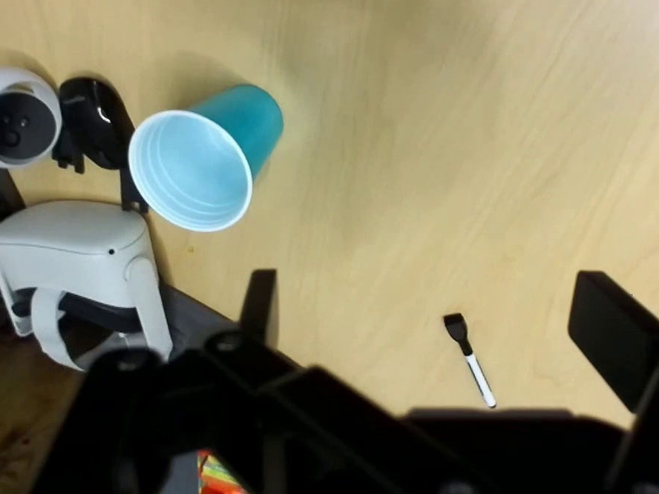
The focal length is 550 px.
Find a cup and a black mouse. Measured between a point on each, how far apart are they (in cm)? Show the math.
Cup: at (202, 146), depth ~ 46.9 cm
Black mouse: at (96, 122), depth ~ 49.7 cm
Gap across the image ~ 10.5 cm
Depth gap = 49.7 - 46.9 = 2.8 cm
Distance = sqrt(gap across the image**2 + depth gap**2) = sqrt(10.5**2 + 2.8**2) = 10.9 cm
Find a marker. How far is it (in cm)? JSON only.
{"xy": [456, 325], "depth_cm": 53.1}
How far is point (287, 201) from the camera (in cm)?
52.0
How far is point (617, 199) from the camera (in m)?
0.43
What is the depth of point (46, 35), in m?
0.50
